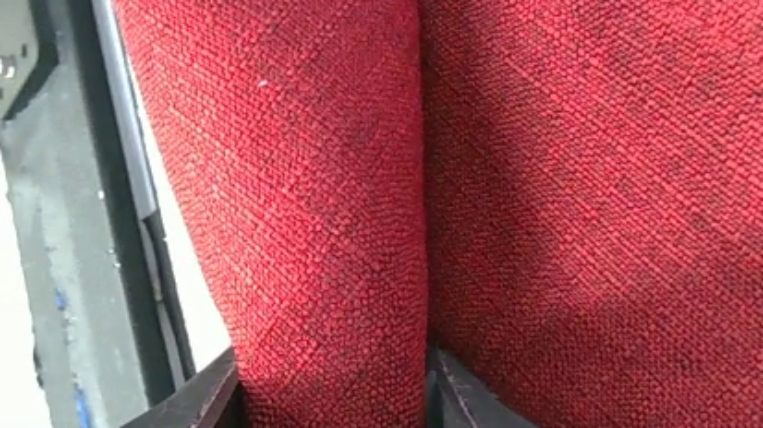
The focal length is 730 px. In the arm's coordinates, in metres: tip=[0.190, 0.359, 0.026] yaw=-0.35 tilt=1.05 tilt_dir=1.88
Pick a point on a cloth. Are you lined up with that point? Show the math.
Cloth: pixel (497, 98)
Going straight down, the gripper lands at: (395, 357)
Offset right in the image ≈ 0.029 m
Offset up in the image ≈ 0.053 m
Image right, in the arm's axes = (cos(yaw), sin(yaw)) = (cos(-0.35), sin(-0.35)) = (0.939, -0.343)
Image up, in the arm's axes = (-sin(yaw), cos(yaw)) = (0.343, 0.939)
Move = offset right × image right + offset up × image up = 0.029 × (0.939, -0.343) + 0.053 × (0.343, 0.939) = (0.045, 0.040) m
Target = tip + move = (0.190, 0.359) + (0.045, 0.040) = (0.235, 0.399) m
Length of the move = √(0.045² + 0.040²) = 0.060 m
Lined up (within 0.02 m)? 0.060 ≥ 0.02, so no
